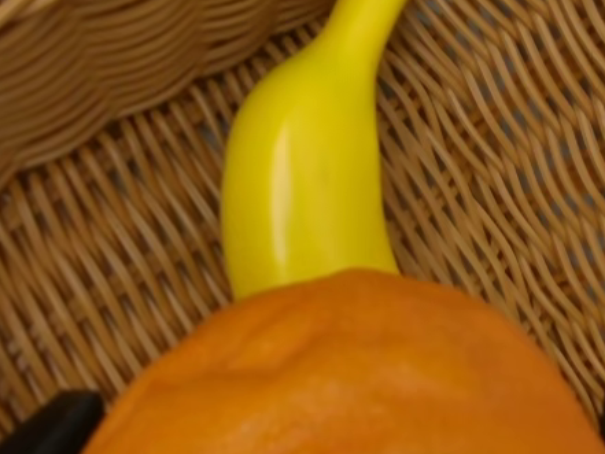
In the real scene, pixel <210, 93> and pixel <413, 258> are separated by seven centimetres, point to point.
Behind pixel <102, 48>, at a greater camera distance, sits pixel <154, 165>, by four centimetres.
Measured point to point, pixel <154, 165> and pixel <512, 253> are ten centimetres apart.
Judging by eye, pixel <210, 93> is twenty-one centimetres from the camera.
The camera is separated from pixel <196, 148> by twenty-one centimetres.
Straight-line distance, pixel <406, 22> to pixel <102, 48>: nine centimetres.
Pixel <413, 258> appears at a camera distance of twenty-four centimetres.
Along the camera's viewing axis, pixel <406, 22> is twenty-three centimetres out.
